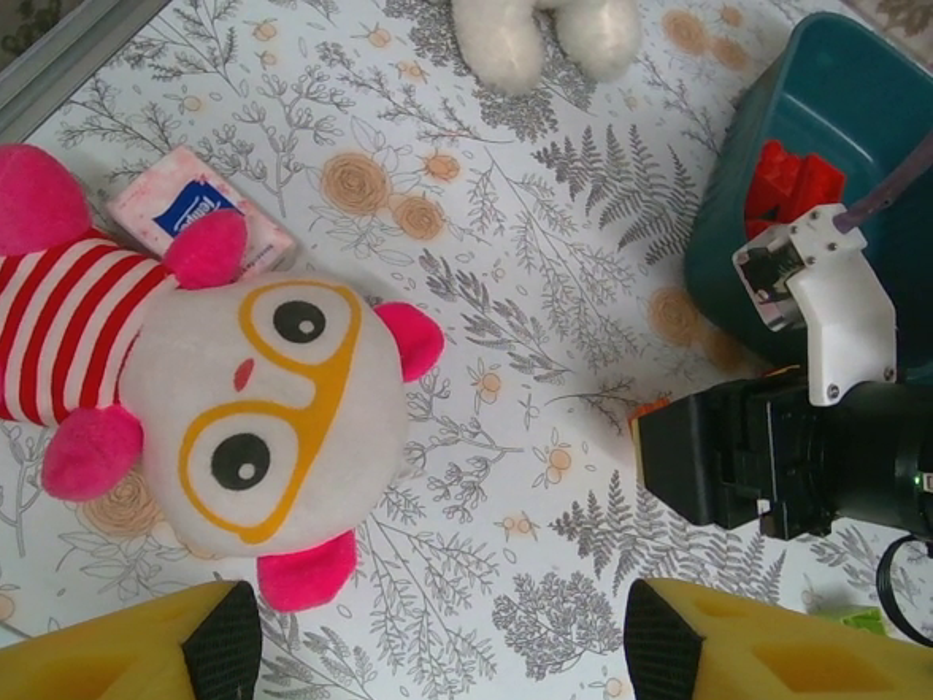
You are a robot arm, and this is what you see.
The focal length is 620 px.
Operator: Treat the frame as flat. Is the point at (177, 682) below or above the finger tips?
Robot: Below
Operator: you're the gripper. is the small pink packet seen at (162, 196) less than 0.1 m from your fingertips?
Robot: No
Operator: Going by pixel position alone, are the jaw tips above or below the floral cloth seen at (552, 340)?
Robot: Below
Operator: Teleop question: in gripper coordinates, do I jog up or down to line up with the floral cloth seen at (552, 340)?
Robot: Down
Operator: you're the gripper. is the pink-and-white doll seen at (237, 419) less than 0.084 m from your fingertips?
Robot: No
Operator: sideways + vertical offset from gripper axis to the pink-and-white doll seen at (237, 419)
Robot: 0.072 m to the left, 0.038 m down
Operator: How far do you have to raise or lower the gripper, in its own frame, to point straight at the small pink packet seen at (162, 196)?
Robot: 0.024 m up
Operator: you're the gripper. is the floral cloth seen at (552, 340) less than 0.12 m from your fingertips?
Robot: No
